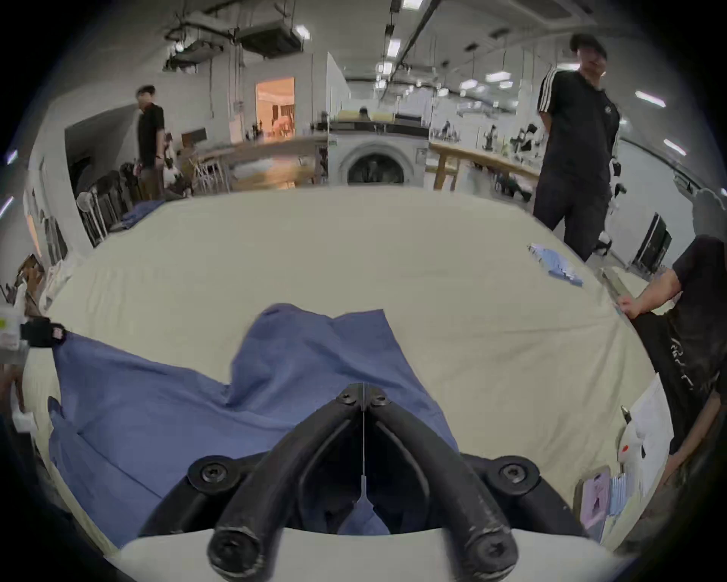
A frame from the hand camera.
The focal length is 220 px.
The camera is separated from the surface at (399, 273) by 35.3 cm.
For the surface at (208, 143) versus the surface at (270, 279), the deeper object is the surface at (208, 143).
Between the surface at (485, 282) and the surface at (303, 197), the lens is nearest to the surface at (485, 282).
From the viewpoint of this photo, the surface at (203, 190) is 284.9 cm away.
